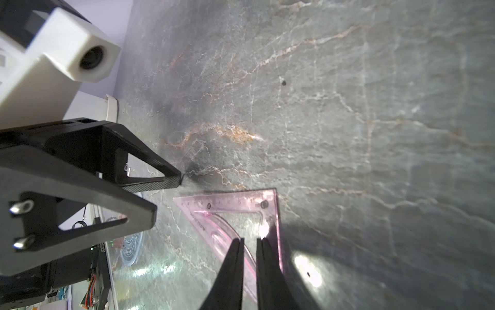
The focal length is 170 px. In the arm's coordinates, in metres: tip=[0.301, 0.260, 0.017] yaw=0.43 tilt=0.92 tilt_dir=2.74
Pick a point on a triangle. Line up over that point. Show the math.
Triangle: at (241, 203)
Going straight down, the gripper lands at: (263, 244)
Offset right in the image ≈ -0.018 m
Offset up in the image ≈ 0.020 m
Image right, in the arm's axes = (cos(yaw), sin(yaw)) = (cos(0.43), sin(0.43)) = (0.909, 0.417)
Image up, in the arm's axes = (-sin(yaw), cos(yaw)) = (-0.417, 0.909)
Move = offset right × image right + offset up × image up = -0.018 × (0.909, 0.417) + 0.020 × (-0.417, 0.909) = (-0.025, 0.011) m
New position = tip + move = (0.301, 0.260) + (-0.025, 0.011) = (0.276, 0.271) m
Distance to move = √((-0.025)² + 0.011²) = 0.027 m
Lined up already (within 0.02 m)? 0.027 ≥ 0.02, so no
